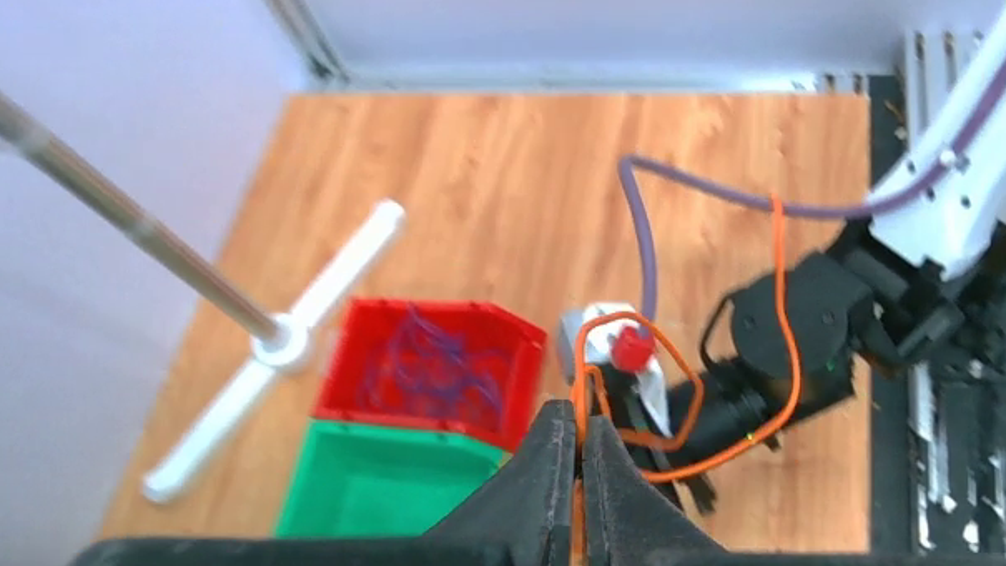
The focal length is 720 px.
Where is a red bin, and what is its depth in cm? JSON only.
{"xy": [438, 360], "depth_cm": 69.6}
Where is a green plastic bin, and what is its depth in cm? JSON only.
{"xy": [384, 476], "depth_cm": 66.1}
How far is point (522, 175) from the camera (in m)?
0.795
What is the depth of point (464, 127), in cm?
84.4
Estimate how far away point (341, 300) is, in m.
0.757
